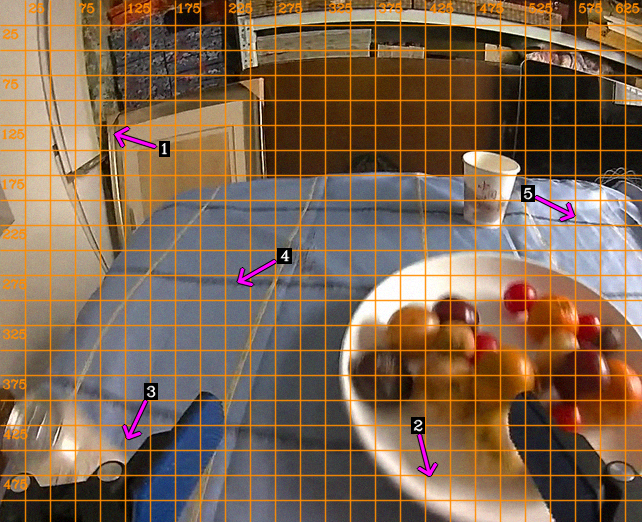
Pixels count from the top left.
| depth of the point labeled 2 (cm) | 18.1 |
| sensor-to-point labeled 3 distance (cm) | 23.3 |
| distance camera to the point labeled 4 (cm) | 38.0 |
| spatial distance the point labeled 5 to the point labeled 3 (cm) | 61.1 |
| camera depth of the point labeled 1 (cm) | 121.5 |
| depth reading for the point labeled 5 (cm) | 44.9 |
